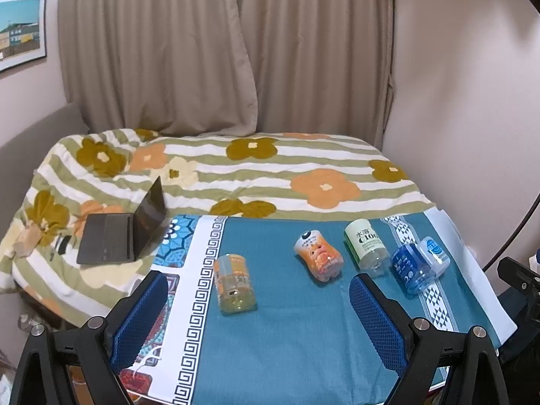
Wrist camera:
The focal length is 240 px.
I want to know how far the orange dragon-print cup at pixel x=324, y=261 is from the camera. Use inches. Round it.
Close to 15 inches.
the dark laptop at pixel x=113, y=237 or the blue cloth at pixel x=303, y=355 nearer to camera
The blue cloth, it seems.
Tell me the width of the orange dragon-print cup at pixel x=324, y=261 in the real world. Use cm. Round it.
5 centimeters
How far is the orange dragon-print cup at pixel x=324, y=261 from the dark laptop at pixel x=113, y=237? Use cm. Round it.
About 72 centimeters.
